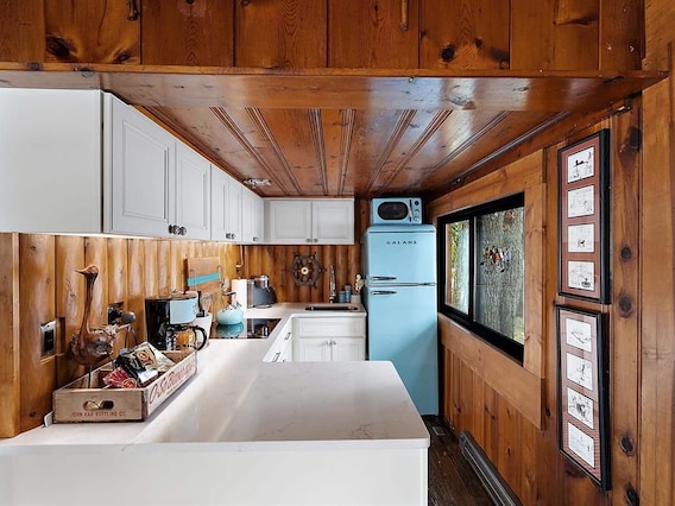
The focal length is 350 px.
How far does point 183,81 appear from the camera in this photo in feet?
3.39

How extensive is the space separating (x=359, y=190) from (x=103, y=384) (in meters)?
2.50

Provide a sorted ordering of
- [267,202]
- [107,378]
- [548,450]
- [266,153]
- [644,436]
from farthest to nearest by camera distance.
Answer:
[267,202]
[266,153]
[548,450]
[107,378]
[644,436]

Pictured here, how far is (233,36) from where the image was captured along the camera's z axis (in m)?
1.04

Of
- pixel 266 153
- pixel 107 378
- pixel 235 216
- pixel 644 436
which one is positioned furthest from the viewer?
pixel 235 216

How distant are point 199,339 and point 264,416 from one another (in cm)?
102

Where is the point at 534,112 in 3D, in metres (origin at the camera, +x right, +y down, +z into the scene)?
(0.80, -0.57, 1.42)

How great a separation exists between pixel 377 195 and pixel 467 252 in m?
1.14

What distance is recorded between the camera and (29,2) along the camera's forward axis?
102 cm

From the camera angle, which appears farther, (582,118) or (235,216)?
(235,216)

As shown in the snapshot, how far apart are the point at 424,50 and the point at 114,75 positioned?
35.5 inches

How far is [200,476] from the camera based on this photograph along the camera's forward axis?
1.17 metres

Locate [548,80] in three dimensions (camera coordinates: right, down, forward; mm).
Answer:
(617, -505, 1025)

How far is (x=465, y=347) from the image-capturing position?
8.65 feet

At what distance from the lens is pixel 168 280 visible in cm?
218

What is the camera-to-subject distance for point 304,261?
3.98 m

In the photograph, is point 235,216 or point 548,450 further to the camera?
point 235,216

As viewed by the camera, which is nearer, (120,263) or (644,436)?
(644,436)

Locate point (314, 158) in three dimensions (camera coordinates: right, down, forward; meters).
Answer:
(-0.14, -0.57, 2.15)

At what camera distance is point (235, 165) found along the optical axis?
232 centimetres

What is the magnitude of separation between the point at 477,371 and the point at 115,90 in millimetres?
2498

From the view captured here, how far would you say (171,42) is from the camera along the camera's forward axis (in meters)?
1.03

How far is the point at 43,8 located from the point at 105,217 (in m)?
0.61
